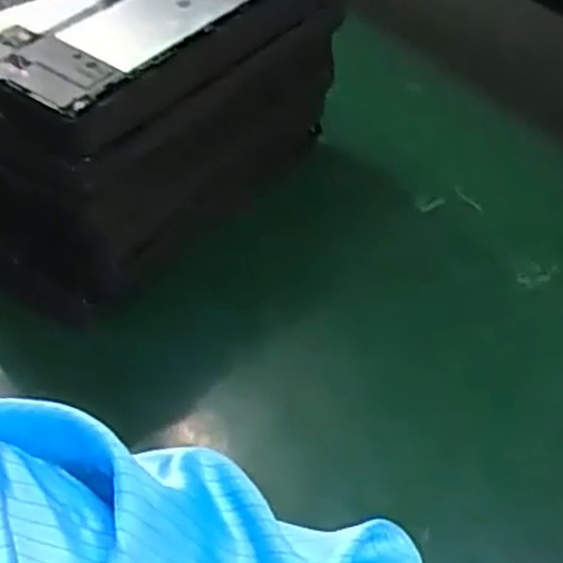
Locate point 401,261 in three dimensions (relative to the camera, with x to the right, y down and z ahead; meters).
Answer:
(0.083, -0.014, 0.582)

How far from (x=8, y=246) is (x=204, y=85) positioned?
5.96 inches

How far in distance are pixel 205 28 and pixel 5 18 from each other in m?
0.10

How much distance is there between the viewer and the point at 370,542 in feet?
0.89

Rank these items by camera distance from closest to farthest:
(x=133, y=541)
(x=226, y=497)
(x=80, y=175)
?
(x=133, y=541) < (x=226, y=497) < (x=80, y=175)

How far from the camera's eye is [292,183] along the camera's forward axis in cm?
56.4

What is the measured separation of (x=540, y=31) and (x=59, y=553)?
2.498 ft

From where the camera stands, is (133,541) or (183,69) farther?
(183,69)

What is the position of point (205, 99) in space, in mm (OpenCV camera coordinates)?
(-42, -101, 477)

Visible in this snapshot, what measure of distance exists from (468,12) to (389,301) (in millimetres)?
448

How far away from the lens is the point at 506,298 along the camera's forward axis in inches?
22.16

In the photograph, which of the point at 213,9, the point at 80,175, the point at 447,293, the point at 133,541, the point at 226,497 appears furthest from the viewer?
the point at 447,293

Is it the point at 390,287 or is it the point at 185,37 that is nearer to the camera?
the point at 185,37

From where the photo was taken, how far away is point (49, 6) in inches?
18.66

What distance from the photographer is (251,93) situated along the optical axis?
503 mm

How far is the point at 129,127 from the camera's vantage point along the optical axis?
0.44 m

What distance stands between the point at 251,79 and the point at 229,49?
0.095 feet

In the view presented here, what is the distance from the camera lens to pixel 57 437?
280 millimetres

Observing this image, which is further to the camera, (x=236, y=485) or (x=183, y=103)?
(x=183, y=103)

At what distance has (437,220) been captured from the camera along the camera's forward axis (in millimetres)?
596

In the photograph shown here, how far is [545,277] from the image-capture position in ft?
1.85

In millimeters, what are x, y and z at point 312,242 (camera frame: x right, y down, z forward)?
(21, -26, 572)

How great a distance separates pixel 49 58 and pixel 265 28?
129 mm
